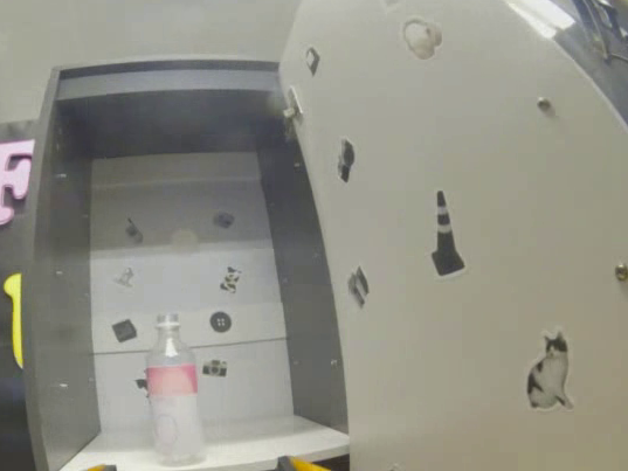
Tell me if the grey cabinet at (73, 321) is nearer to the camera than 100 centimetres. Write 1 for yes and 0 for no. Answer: 1
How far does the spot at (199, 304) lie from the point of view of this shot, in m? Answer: About 0.679 metres from the camera.
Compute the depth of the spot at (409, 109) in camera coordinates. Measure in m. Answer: Around 0.308 metres.
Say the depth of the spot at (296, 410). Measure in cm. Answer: I'd estimate 64.2 centimetres.
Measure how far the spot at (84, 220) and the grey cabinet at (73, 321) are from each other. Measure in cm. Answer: 25.2 centimetres or so.
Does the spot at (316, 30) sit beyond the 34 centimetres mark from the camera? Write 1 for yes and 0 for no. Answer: 1
